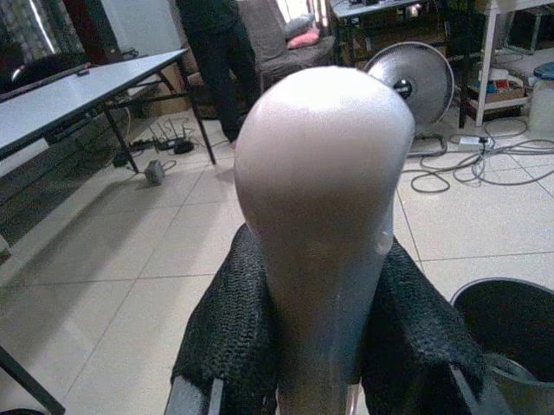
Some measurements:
How much more remote from the camera is the point at column 516, row 359 than the point at column 396, row 289? Roughly is fine.
=> Around 701 mm, I think.
Seen from the camera, which is farther off, the point at column 458, row 169 or the point at column 323, row 364?
=> The more distant is the point at column 458, row 169.
How far from the camera would you say the point at column 447, row 172 is? Roughly is fine.
=> Depth: 1439 mm.
Find the depth of the point at column 94, row 360. Roughly is fine.
=> I'd say 1026 mm.
